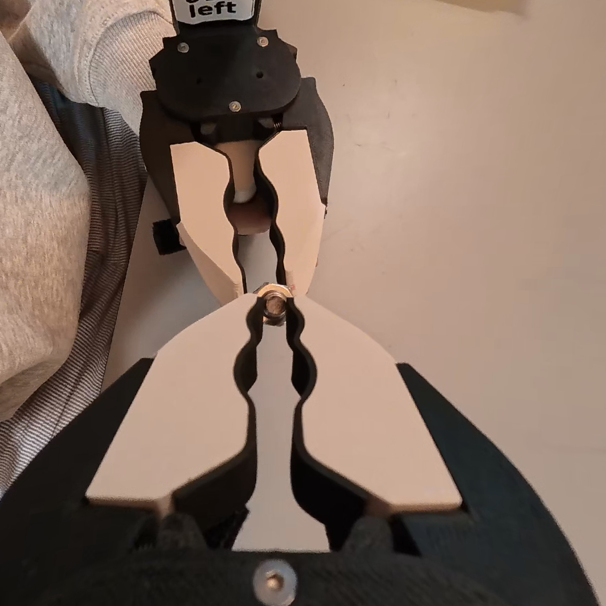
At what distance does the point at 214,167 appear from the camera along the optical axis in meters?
0.184

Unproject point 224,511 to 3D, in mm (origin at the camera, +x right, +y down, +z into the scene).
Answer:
(-16, 41, 71)

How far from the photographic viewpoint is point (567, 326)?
35.9cm

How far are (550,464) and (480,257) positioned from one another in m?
0.183

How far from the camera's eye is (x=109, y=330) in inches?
12.67

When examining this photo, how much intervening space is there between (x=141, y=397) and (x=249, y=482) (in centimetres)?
3.0

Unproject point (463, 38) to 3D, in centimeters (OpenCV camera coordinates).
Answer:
(15.8, -26.3, 41.0)

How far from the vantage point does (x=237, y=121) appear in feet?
0.632

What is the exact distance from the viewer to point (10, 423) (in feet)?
0.952

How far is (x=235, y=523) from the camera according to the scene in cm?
26.0

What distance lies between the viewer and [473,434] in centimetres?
7.9

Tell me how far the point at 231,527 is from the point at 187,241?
0.676ft

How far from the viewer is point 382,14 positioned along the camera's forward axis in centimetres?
39.5

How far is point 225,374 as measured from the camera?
0.293 feet

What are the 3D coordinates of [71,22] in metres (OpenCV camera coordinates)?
(-0.154, -0.182, 0.249)
